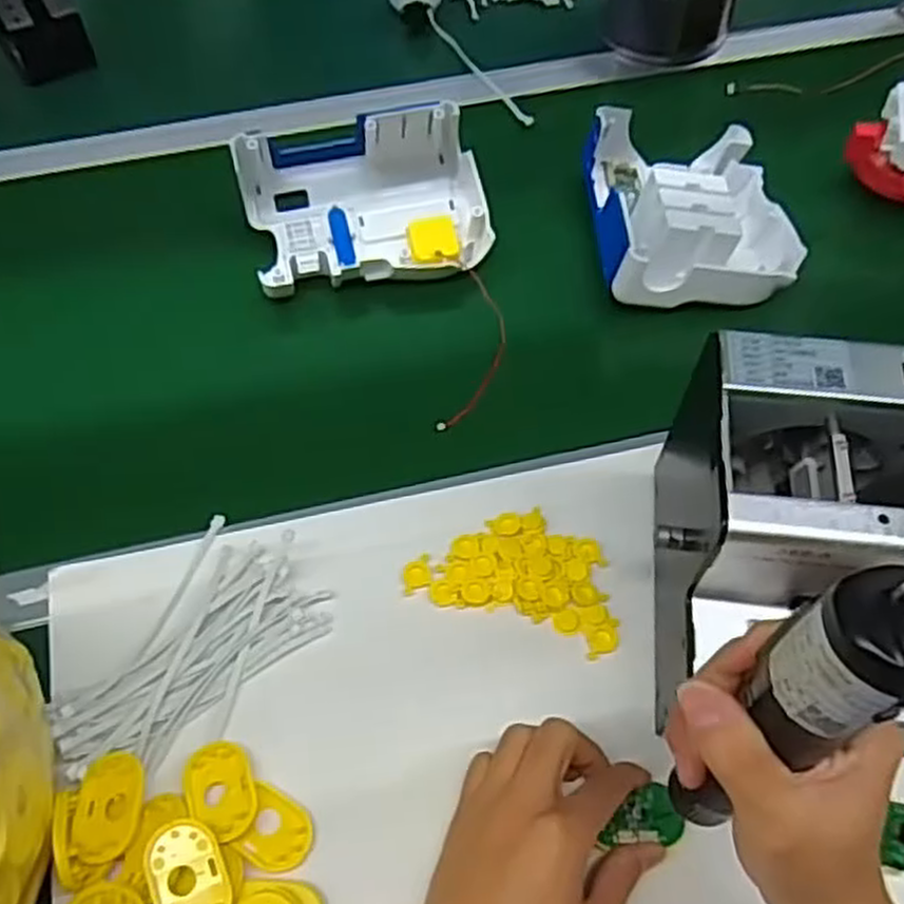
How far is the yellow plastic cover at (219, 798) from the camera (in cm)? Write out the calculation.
Opposite edges: (220, 741), (220, 843)
Actual span ~ 5.6 cm
Span in pixels = 843 - 741 = 102 px
Focal length ~ 830 px
Depth = focal length * actual span / span in pixels = 830 * 5.6 / 102 = 45.6 cm
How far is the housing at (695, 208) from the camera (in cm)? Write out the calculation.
Opposite edges: (596, 248), (806, 248)
Actual span ~ 16.7 cm
Span in pixels = 806 - 596 = 210 px
Depth = focal length * actual span / span in pixels = 830 * 16.7 / 210 = 66.0 cm
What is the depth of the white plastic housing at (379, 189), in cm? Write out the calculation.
Opposite edges: (247, 222), (482, 183)
Actual span ~ 19.1 cm
Span in pixels = sqrt((482 - 247)**2 + (222 - 183)**2) = 238 px
Depth = focal length * actual span / span in pixels = 830 * 19.1 / 238 = 66.6 cm
